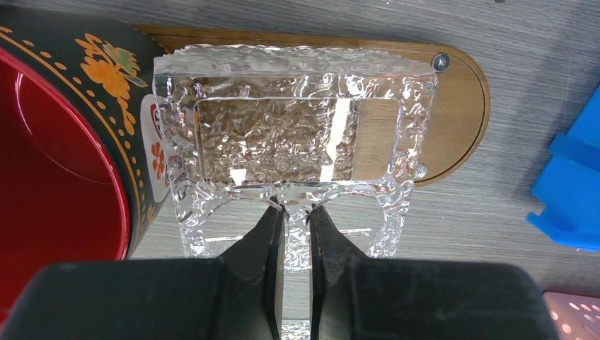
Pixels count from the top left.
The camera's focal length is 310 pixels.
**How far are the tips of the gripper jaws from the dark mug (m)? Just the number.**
0.132

